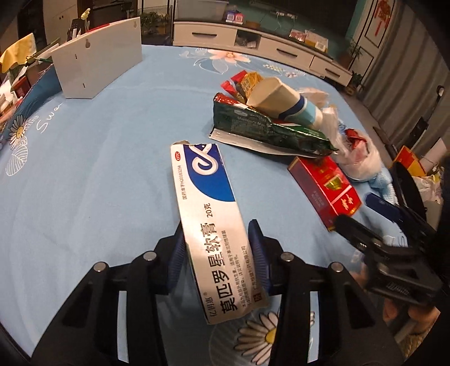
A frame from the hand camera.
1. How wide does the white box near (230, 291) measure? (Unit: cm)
4.0 cm
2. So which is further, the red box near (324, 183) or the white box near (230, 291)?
The red box
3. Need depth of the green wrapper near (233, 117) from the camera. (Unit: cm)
17.1 cm
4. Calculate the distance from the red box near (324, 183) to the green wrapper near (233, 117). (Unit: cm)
11.8 cm
